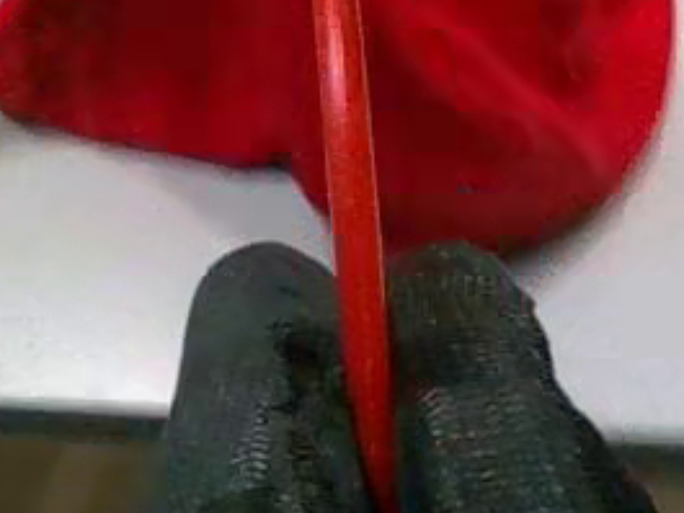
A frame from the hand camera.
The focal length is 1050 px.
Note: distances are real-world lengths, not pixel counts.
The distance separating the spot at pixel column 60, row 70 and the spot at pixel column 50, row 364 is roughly 14.1 cm.
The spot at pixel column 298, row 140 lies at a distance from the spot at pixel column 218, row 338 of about 26.5 cm.
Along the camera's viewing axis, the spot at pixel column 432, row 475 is 6.3 cm out.
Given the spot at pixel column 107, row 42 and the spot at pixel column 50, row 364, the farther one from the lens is the spot at pixel column 107, row 42.
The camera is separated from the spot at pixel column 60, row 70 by 41.1 cm.
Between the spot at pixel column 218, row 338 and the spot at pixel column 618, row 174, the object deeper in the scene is the spot at pixel column 618, row 174.
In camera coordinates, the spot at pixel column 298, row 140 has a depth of 33.7 cm.
